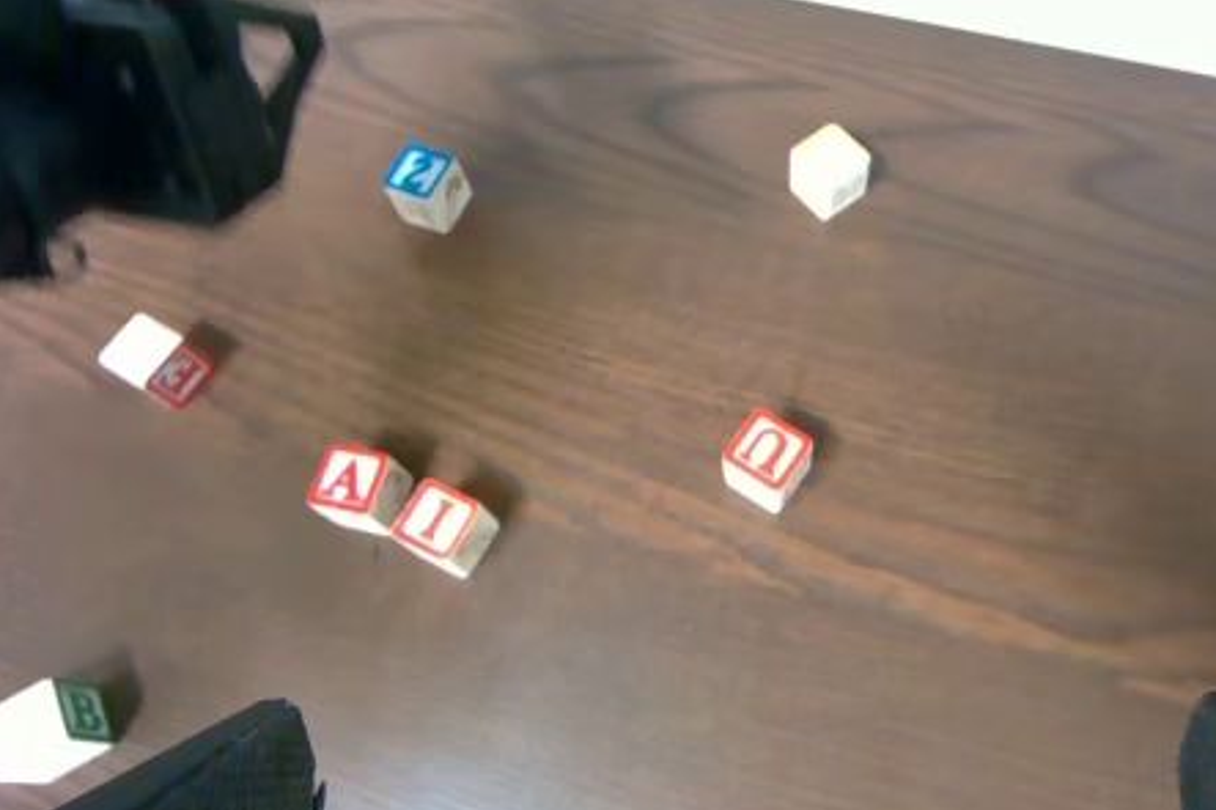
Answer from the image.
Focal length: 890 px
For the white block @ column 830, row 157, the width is 40 mm.
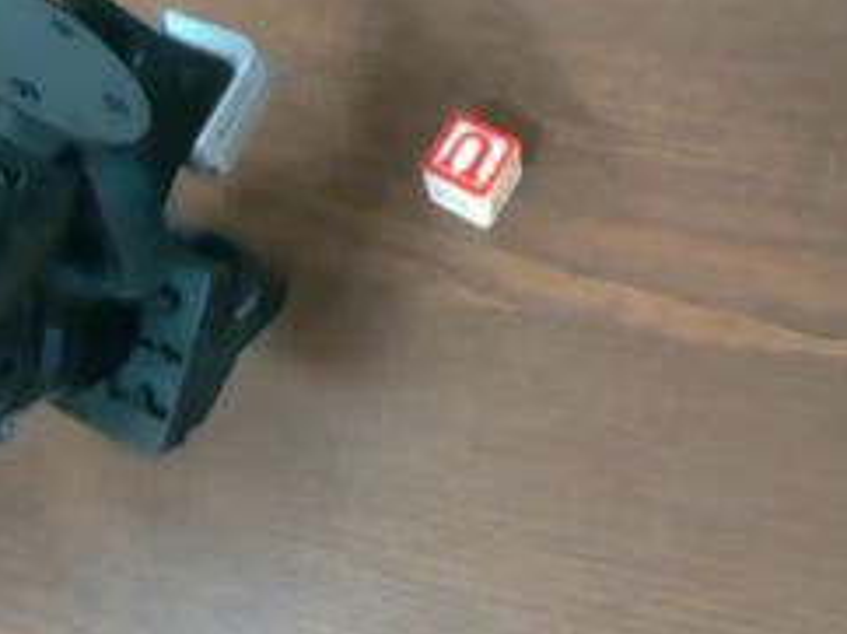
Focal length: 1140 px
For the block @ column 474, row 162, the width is 37 mm.
